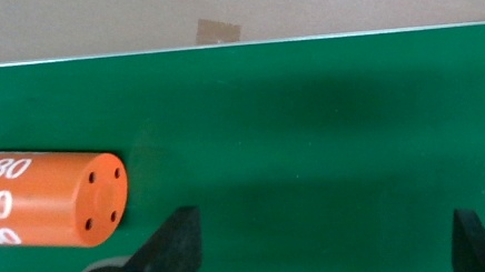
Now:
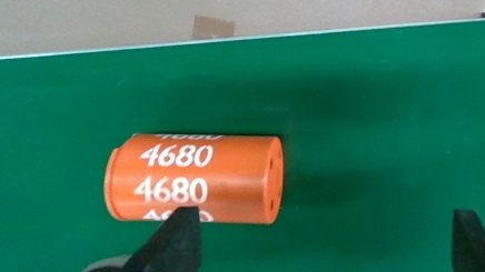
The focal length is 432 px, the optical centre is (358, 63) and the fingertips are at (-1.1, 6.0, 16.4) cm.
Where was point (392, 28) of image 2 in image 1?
[405, 31]
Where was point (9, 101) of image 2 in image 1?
[2, 111]
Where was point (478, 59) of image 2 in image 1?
out of view
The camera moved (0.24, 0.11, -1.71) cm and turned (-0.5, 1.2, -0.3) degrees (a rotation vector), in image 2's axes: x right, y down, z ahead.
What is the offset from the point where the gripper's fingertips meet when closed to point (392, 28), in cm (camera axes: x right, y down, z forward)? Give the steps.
Same point in image 1: (405, 31)
Lens distortion: small
Corrected for the turn = (405, 31) rotated by (0.5, -1.2, 0.3) degrees = (396, 27)
Shift in x = 396 - 392 = 4 px, too small to triangulate
Depth by eye ~ 23.3 cm
Right of the camera = (x - centre x) * depth / focal length = (392 - 358) * 23.3 / 432 = 1.8 cm
Down from the camera = (y - centre y) * depth / focal length = (28 - 63) * 23.3 / 432 = -1.9 cm
Offset = (right, down, depth) - fingertips = (1.8, -1.9, 23.3) - (-1.1, 6.0, 16.4) = (2.9, -7.9, 6.9) cm
Between the fingers? no
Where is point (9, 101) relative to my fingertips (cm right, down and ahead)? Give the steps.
Same point in image 1: (2, 111)
Lens distortion: small
Corrected for the turn = (2, 111) rotated by (0.5, -1.2, 0.3) degrees = (-13, 106)
Shift in x = -13 - 9 = -22 px
Pixels from centre = -13 - 358 = -371 px
Depth = (focal length * move right - pixels from centre * move ahead) / shift = (432 * 0.24 - (-371) * (-1.71)) / (-22) = (103.68 - 634.41) / (-22) = -530.73 / (-22) = 24.1 cm
Right of the camera ~ -19.8 cm
Down from the camera ~ 2.1 cm
Offset = (right, down, depth) - fingertips = (-19.8, 2.1, 24.1) - (-1.1, 6.0, 16.4) = (-18.7, -3.9, 7.7) cm
Between the fingers? no
